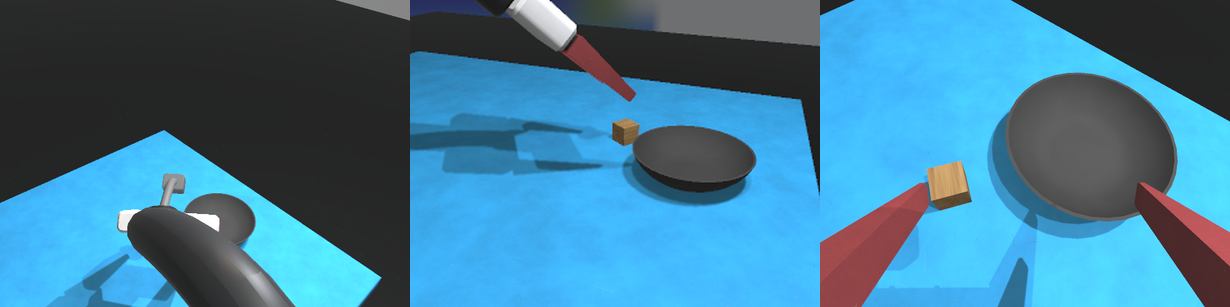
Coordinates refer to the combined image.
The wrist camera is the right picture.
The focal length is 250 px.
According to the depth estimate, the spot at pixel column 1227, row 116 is 1196 millimetres from the camera.
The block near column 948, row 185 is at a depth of 214 millimetres.
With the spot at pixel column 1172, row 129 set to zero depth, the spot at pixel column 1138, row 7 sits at 1291 millimetres.
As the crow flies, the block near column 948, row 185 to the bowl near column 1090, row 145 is 158 millimetres.
